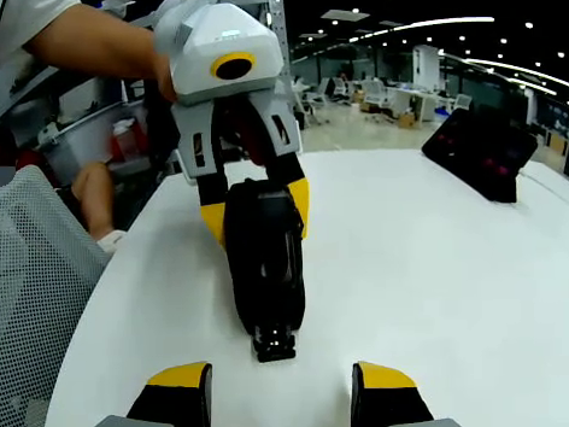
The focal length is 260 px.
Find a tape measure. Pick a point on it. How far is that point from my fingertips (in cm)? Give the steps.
Where the fingertips would meet: at (289, 354), depth ≈ 12.5 cm
Tape measure: at (264, 258), depth ≈ 15.2 cm
Forward = object depth − fingertip depth = 15.2 − 12.5 = 2.7 cm
Right of the fingertips ≈ -1.4 cm
Down from the fingertips ≈ -4.9 cm
Total distance = √(forward² + right² + down²) = √(2.7² + (-1.4)² + (-4.9)²) = 5.8 cm
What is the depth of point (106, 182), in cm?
82.0
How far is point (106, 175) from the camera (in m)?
0.834
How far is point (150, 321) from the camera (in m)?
0.188
